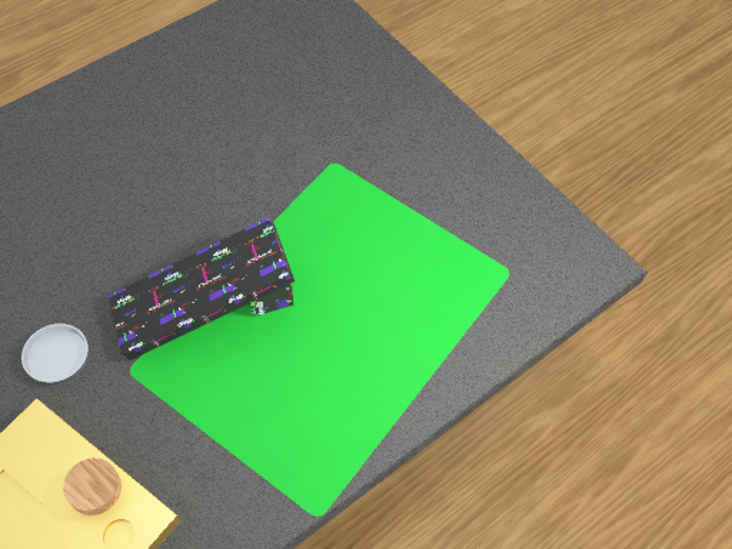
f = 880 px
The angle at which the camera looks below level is 59 degrees.
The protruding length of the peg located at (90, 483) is 2 cm.
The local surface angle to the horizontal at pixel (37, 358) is 0 degrees.
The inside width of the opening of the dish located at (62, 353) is 7 cm.
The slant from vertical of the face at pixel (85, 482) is 90 degrees.
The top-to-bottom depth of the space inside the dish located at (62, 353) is 1 cm.
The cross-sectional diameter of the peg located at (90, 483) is 5 cm.
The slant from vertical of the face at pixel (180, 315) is 71 degrees.
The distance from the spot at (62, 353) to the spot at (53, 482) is 16 cm.
